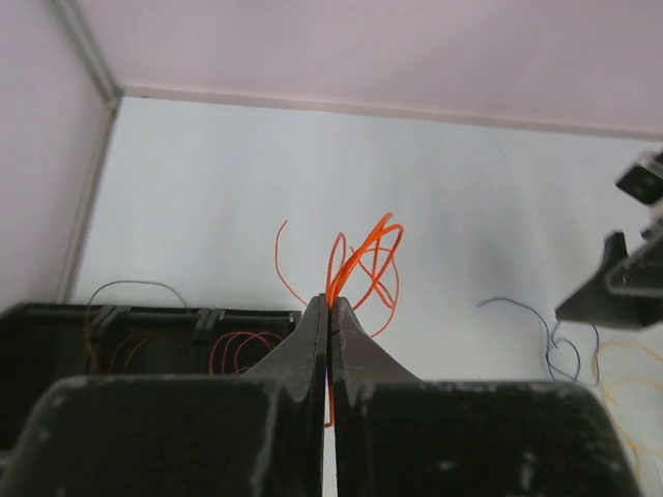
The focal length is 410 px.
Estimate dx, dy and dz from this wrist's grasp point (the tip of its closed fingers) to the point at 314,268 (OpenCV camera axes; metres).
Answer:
(-0.030, 0.008, 0.467)

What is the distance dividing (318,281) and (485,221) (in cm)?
30.7

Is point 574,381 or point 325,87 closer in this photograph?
point 574,381

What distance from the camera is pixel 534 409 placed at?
0.033 metres

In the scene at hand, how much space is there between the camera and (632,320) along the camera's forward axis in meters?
0.368

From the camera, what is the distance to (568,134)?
2.591ft

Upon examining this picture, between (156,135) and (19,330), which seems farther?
(156,135)

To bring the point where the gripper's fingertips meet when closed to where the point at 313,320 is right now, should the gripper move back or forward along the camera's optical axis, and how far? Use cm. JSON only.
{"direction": "back", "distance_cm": 3.6}

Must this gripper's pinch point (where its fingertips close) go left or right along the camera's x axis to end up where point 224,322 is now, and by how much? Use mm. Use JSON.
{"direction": "left", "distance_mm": 143}

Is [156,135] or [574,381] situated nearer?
[574,381]

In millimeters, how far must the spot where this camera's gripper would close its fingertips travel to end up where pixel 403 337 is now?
471

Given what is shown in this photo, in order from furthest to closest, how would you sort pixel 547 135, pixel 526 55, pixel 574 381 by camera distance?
1. pixel 547 135
2. pixel 526 55
3. pixel 574 381

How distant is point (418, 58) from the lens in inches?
25.59

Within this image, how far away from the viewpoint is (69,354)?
524mm

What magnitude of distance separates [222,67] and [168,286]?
36.7 cm

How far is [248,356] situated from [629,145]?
82.9 centimetres

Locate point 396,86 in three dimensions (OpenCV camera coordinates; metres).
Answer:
(0.107, -0.290, 0.706)

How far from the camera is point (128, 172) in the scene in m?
0.635

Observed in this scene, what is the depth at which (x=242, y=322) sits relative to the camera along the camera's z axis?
21.11 inches

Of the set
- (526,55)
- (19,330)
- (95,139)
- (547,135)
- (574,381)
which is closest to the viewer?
(19,330)

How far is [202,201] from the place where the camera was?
2.076 feet

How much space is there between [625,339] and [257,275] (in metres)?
0.590

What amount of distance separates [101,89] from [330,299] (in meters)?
0.743

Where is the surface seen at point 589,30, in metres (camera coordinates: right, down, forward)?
(0.386, -0.335, 0.607)

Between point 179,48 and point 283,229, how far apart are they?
326mm

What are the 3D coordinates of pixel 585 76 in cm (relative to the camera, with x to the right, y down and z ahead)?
(43.2, -30.3, 69.0)

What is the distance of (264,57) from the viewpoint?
0.646m
